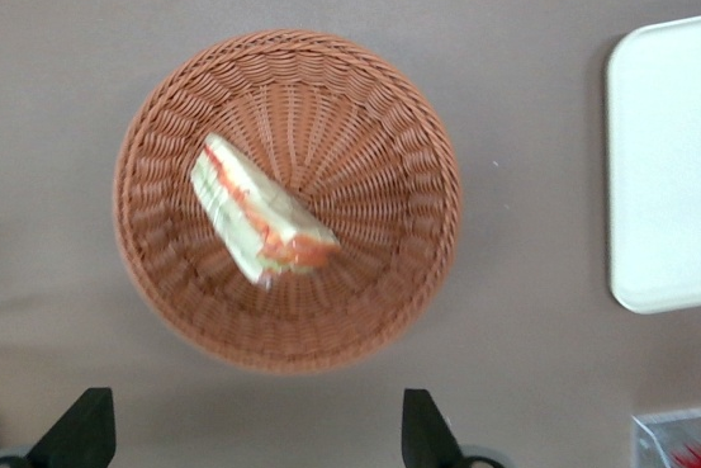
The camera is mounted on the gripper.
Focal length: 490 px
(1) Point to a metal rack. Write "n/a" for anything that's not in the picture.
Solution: n/a
(2) round brown woven basket visible? (yes/no)
Solution: yes
(3) Locate the small three-cornered sandwich and estimate the distance from the camera (cm). Write "n/a" for anything that's not in the picture.
Solution: column 259, row 226, 35.6 cm
